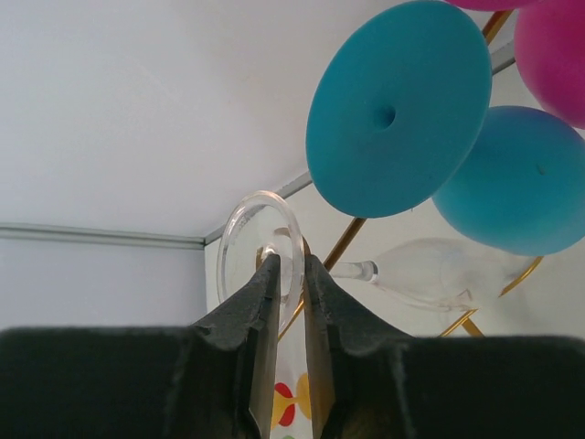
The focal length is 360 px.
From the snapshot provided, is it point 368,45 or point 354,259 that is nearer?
point 368,45

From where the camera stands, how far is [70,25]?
334 millimetres

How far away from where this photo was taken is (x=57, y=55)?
36.5 cm

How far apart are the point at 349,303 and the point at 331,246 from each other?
1.714ft

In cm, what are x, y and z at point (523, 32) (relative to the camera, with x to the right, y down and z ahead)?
(10.4, -8.5, 16.2)

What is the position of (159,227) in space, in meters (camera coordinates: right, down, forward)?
(-0.343, 0.020, 0.898)

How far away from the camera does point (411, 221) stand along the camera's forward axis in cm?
49.6

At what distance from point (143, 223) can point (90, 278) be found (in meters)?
0.182

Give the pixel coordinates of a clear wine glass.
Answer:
[436,274]

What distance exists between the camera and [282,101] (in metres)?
0.483

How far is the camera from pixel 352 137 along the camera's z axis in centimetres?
13.3

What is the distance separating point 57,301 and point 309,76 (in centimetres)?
75.2

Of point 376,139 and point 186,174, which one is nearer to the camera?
point 376,139

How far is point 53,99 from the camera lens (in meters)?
0.424

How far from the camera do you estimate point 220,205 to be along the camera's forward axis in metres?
0.805

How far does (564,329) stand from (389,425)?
0.414m

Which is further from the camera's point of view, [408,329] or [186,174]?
[186,174]

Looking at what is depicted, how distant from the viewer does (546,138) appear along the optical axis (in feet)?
0.529

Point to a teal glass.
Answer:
(398, 105)
